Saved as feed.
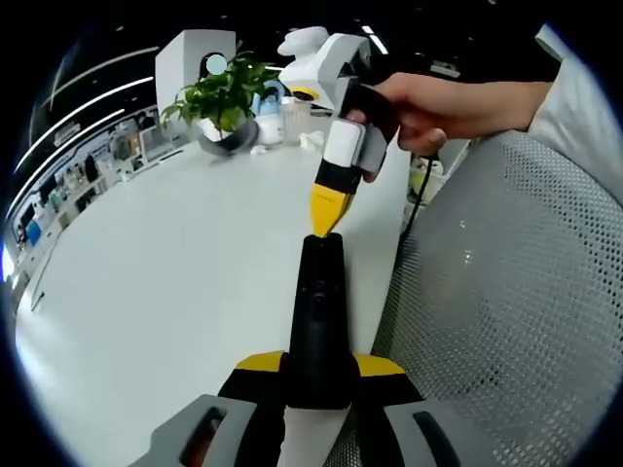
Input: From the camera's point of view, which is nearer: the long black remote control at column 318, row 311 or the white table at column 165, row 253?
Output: long black remote control
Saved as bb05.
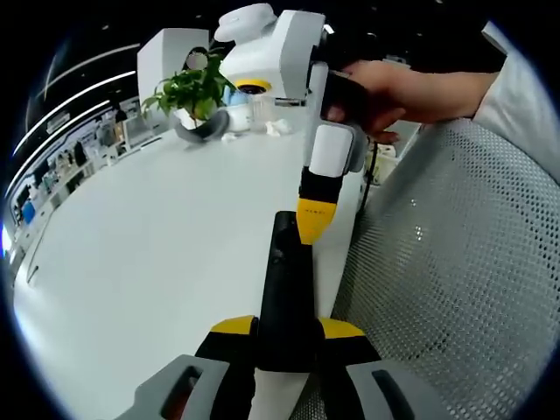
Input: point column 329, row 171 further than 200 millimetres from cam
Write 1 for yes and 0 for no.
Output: 0
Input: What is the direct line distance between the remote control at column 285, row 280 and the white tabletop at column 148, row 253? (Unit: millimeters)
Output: 169
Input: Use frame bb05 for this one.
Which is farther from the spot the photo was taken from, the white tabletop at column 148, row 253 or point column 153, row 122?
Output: point column 153, row 122
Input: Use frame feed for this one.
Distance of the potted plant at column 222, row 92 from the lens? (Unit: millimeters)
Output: 382
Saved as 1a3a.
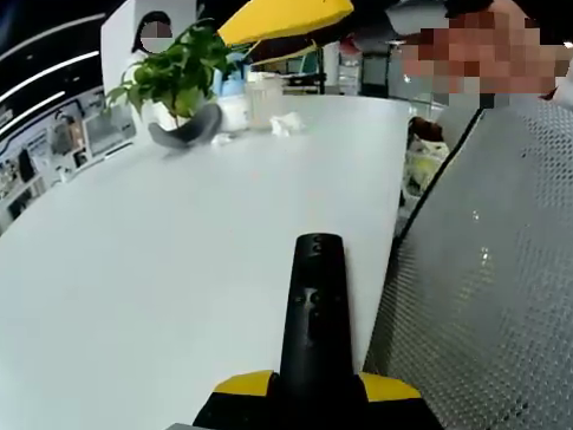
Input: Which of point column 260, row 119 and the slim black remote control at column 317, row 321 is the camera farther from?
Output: point column 260, row 119
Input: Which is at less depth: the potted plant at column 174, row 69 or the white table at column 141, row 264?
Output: white table
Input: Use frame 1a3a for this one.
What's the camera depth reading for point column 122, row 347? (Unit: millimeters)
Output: 133
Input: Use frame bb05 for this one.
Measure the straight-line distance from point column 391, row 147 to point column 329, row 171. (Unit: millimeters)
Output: 1036
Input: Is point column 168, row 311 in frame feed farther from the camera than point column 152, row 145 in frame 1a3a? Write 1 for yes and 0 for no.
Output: 0
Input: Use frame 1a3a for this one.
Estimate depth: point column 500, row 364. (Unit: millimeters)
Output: 61
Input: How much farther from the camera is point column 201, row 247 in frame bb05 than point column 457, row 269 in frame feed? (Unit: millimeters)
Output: 51
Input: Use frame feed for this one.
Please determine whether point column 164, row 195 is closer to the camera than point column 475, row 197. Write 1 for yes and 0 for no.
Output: 0
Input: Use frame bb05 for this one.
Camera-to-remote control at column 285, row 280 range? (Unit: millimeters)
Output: 122
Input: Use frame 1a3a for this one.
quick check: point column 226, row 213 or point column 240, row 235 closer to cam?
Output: point column 240, row 235
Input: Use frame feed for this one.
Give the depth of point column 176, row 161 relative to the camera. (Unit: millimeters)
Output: 548
